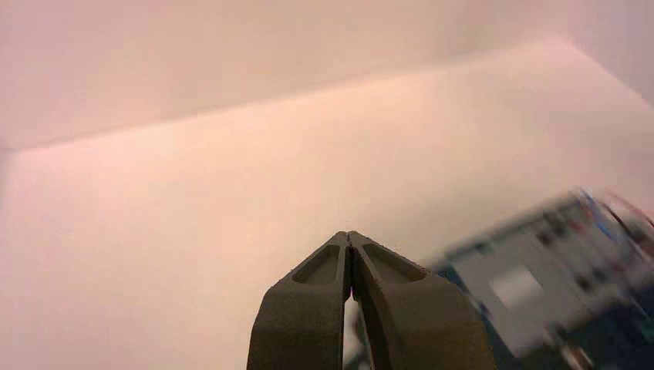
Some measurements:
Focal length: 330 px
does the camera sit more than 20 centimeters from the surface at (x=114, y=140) Yes.
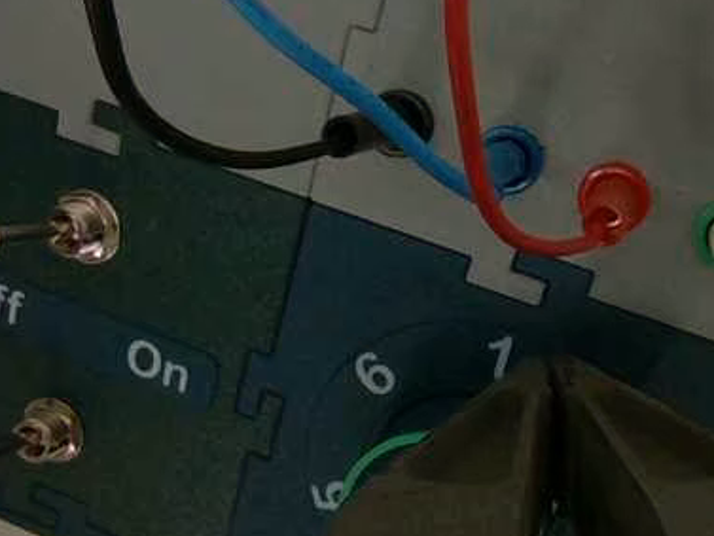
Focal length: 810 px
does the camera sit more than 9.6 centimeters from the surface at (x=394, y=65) Yes.
